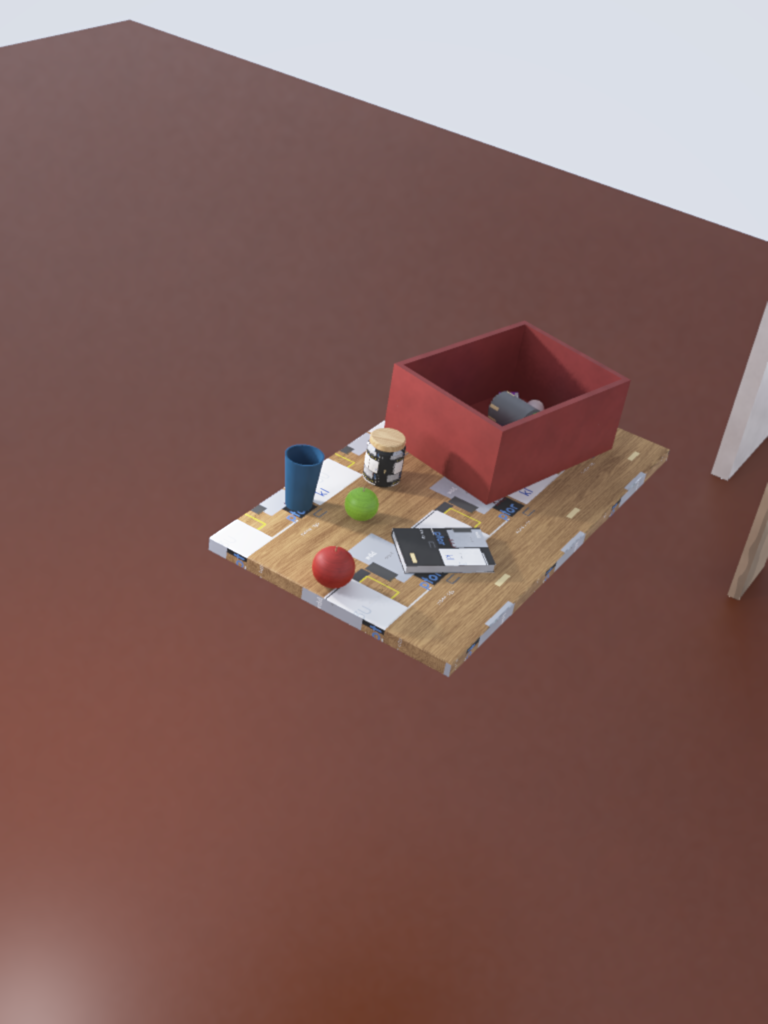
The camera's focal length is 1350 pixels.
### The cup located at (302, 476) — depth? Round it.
From where the picture was taken, the cup located at (302, 476) is about 2.5 m away.

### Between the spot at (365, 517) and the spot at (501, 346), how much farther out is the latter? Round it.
The depth offset of the spot at (501, 346) relative to the spot at (365, 517) is 0.4 m.

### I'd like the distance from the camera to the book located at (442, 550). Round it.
The distance from the camera to the book located at (442, 550) is 2.5 m.

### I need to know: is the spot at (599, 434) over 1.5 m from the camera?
yes

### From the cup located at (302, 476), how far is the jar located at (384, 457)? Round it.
From the cup located at (302, 476) to the jar located at (384, 457) it is 0.2 m.

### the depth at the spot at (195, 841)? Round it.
The distance from the camera to the spot at (195, 841) is 3.0 m.

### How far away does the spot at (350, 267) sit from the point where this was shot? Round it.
The spot at (350, 267) is at a depth of 5.6 m.

